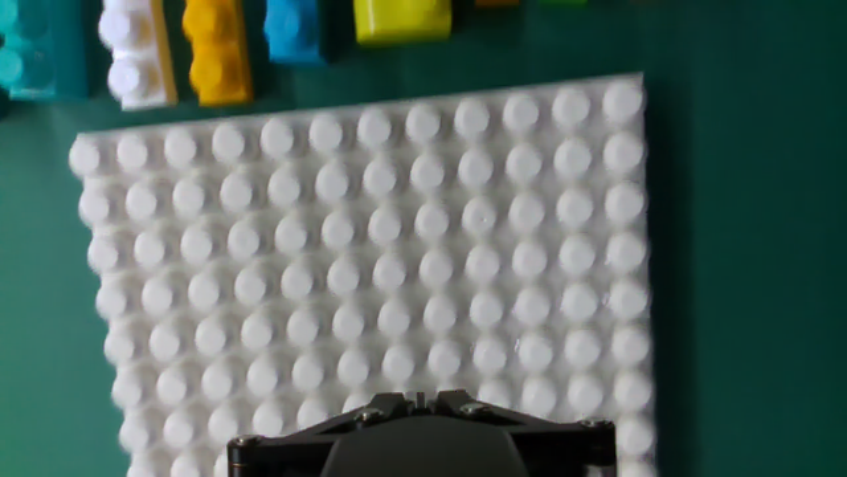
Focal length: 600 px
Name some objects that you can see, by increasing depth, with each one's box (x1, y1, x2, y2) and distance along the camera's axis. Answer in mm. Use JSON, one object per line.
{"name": "blue toy block", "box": [265, 0, 326, 65], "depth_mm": 360}
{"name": "yellow toy block", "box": [183, 0, 253, 107], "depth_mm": 384}
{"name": "blue toy block", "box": [0, 0, 89, 101], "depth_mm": 385}
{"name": "white studded baseplate", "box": [98, 0, 177, 110], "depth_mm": 386}
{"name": "white studded baseplate", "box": [70, 76, 655, 477], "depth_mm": 406}

